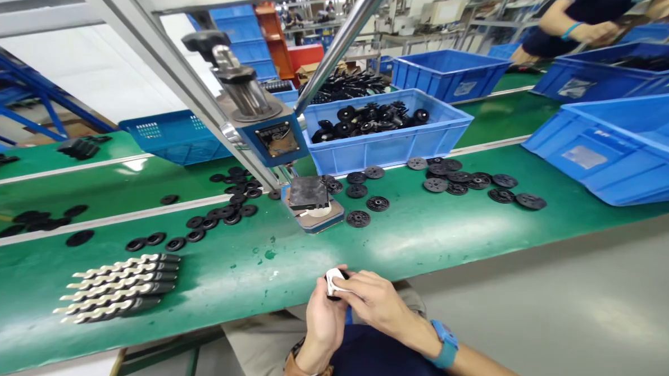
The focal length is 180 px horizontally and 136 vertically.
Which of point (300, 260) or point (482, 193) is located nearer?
point (300, 260)

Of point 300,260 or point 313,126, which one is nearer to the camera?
point 300,260

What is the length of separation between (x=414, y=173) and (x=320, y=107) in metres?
0.478

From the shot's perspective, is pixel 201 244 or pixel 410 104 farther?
pixel 410 104

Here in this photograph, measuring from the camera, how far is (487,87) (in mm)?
838

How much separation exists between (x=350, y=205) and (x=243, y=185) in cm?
37.2

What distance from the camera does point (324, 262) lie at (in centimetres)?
40.4

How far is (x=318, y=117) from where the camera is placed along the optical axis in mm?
706

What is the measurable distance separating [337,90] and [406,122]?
0.382m

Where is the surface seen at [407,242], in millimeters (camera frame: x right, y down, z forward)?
(176, 176, 418)

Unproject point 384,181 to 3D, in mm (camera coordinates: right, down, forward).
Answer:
(155, -26, 554)

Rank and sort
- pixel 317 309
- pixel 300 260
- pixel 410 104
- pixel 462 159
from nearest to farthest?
pixel 317 309 < pixel 300 260 < pixel 462 159 < pixel 410 104

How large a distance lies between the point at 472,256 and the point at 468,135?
7.030ft

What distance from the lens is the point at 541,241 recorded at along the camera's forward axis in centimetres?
38.7

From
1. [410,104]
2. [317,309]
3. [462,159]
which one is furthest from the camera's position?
[410,104]

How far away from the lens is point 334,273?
1.071 feet

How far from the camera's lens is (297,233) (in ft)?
1.536

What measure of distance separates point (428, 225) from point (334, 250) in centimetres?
25.2

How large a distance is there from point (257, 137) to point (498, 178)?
641mm

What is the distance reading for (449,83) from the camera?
2.548 feet

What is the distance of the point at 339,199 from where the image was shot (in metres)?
0.522

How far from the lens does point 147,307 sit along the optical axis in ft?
1.261

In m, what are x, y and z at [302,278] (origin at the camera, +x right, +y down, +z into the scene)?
(-0.070, 0.267, 0.388)
